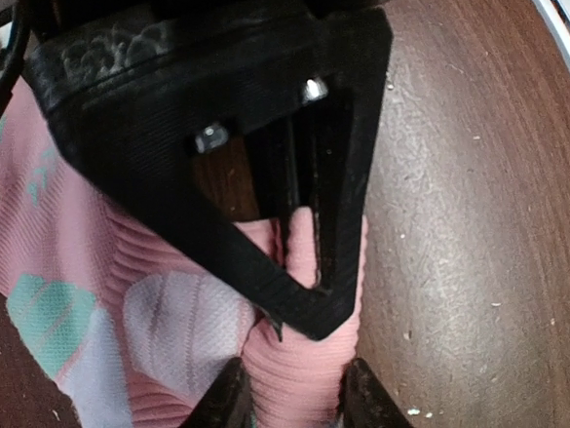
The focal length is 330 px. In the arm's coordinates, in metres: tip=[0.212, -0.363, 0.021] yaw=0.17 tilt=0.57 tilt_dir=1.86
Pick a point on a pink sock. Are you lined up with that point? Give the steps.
Pink sock: at (296, 371)
Going straight down, the gripper lands at: (296, 373)
Error right in the image: about 0.001 m
Error up in the image: about 0.005 m
Image right, in the arm's axes = (cos(yaw), sin(yaw)) = (cos(0.17), sin(0.17)) = (0.986, 0.169)
Image up, in the arm's axes = (-sin(yaw), cos(yaw)) = (-0.169, 0.986)
Move = error right * image right + error up * image up = 0.001 * (0.986, 0.169) + 0.005 * (-0.169, 0.986) = (0.000, 0.005) m
Target = tip + move = (0.212, -0.363) + (0.000, 0.005) = (0.212, -0.358) m
Length of the move = sqrt(0.000^2 + 0.005^2) = 0.005 m
Lined up (within 0.02 m)? 0.005 < 0.02, so yes
